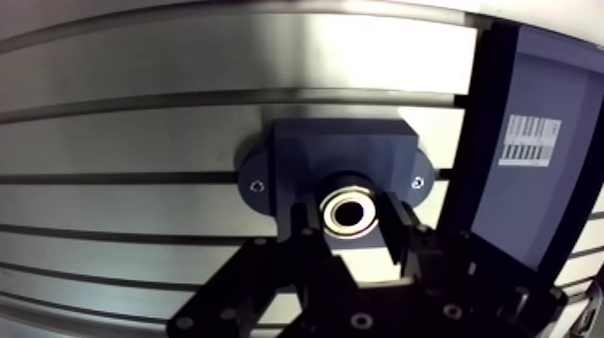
Operator: depth from camera for point (325, 53)
Robot: It's about 172 mm away.
Operator: Point (358, 300) from the bearing at (350, 210), distance?
Robot: Roughly 93 mm in a straight line.
Operator: distance camera point (262, 185)
Robot: About 200 mm from the camera.
Operator: Locate the housing and estimate the distance from the camera (millimeters).
Robot: (334, 153), 172 mm
